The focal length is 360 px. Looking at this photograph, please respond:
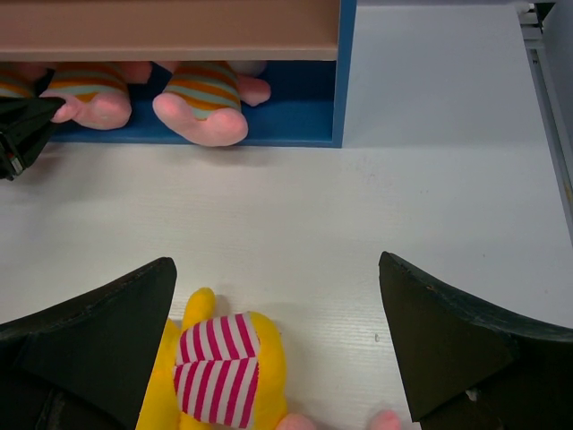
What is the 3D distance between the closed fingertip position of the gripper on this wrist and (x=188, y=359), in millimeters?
161

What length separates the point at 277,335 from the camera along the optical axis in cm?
28.4

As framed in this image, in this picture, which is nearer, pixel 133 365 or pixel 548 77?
pixel 133 365

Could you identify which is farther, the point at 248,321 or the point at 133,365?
the point at 248,321

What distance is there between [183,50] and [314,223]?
0.678ft

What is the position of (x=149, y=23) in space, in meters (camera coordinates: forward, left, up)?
(0.315, 0.125, 0.175)

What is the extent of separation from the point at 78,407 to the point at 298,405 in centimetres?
26.8

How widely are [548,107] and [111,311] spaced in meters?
0.511

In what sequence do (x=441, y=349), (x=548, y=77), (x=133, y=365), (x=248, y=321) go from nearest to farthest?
(x=441, y=349)
(x=133, y=365)
(x=248, y=321)
(x=548, y=77)

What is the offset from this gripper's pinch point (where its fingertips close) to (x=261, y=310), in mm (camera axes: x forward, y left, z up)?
(199, 21, -72)

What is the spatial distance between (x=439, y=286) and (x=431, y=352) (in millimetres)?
19

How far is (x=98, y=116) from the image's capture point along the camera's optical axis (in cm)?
38.9

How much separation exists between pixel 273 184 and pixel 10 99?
284 mm

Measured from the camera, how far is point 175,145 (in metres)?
0.438

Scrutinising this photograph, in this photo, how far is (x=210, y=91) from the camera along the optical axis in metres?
0.369

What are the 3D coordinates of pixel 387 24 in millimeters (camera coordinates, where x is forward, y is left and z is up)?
(491, -139, 271)

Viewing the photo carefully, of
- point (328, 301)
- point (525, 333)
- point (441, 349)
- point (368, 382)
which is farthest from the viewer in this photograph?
point (328, 301)

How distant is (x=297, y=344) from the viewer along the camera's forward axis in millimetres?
333

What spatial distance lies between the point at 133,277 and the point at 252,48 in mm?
242

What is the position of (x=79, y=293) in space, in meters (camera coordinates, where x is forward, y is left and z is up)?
(0.370, 0.221, -0.080)

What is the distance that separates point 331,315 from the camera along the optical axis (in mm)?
341

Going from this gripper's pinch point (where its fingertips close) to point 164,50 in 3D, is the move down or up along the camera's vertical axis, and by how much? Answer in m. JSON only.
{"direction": "up", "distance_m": 0.163}

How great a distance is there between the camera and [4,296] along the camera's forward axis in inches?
14.73

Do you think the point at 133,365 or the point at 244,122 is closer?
the point at 133,365

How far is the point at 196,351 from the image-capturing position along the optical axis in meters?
0.267

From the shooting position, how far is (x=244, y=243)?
1.242ft

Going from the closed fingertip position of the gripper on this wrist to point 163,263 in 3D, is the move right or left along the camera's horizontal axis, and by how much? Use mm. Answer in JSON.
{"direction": "left", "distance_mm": 43}
